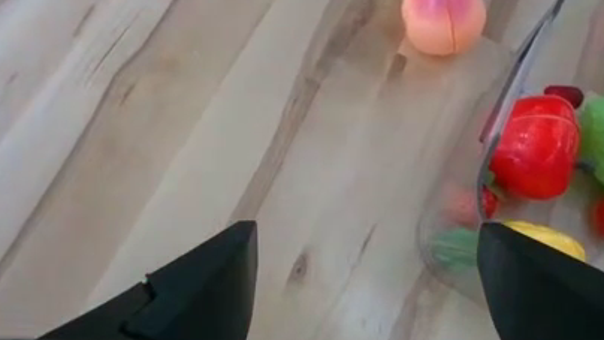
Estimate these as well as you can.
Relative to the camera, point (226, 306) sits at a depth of 8.3 centimeters.
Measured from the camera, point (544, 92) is 30.5 centimeters away.
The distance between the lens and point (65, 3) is 30.2 centimeters.
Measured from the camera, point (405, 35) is 32.2 centimeters away.
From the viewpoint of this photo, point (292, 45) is 31.1 centimeters away.
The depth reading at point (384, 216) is 28.5 centimeters.
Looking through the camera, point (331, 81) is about 30.6 centimeters away.
